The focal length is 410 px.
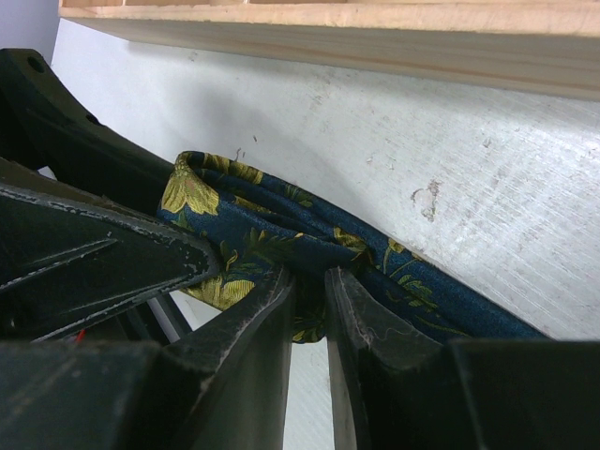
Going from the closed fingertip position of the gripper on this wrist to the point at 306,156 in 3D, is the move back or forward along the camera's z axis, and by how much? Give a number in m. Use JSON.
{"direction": "forward", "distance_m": 0.039}

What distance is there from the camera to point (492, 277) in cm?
12.9

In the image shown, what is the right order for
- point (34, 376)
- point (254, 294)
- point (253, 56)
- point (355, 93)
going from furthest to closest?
point (253, 56) → point (355, 93) → point (254, 294) → point (34, 376)

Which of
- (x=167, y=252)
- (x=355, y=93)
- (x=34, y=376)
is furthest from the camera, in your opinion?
(x=355, y=93)

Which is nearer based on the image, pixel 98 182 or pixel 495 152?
pixel 495 152

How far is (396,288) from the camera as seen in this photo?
14.7cm

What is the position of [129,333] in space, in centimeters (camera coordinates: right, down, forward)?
(-12.3, 7.8, 29.9)

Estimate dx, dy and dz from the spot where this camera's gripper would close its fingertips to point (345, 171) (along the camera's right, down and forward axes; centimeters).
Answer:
(1.5, -4.1, 2.3)

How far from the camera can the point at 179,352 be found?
7.3 centimetres

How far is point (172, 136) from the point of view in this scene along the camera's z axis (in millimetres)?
275

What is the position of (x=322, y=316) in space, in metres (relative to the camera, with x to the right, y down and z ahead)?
(0.008, 0.033, 0.145)

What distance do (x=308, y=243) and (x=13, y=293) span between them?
0.106 meters

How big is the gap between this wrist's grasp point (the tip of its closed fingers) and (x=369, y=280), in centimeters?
2.2

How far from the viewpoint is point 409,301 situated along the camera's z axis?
0.144 meters

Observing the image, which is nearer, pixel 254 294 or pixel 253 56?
pixel 254 294

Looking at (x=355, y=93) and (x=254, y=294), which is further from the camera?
(x=355, y=93)

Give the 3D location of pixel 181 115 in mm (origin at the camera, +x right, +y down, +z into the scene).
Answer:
(-77, -71, 267)

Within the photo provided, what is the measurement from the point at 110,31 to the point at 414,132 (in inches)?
9.99

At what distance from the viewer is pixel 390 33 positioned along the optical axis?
105 mm

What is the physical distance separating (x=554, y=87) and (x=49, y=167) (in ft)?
0.667

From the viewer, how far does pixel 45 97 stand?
17.6cm

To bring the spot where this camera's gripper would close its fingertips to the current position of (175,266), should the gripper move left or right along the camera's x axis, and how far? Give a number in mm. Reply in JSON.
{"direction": "left", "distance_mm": 47}

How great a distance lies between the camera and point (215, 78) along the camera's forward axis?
0.241 metres

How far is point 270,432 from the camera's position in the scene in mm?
93

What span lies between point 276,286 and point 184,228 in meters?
0.049

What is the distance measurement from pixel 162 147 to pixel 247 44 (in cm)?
12.4

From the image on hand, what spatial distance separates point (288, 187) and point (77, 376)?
14.2cm
